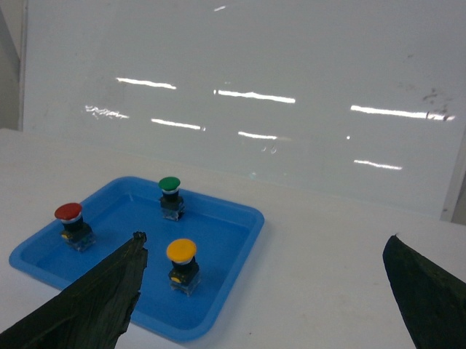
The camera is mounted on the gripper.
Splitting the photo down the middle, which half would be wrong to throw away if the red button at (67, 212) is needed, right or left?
left
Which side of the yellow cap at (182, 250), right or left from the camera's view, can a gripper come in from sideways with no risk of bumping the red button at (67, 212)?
right
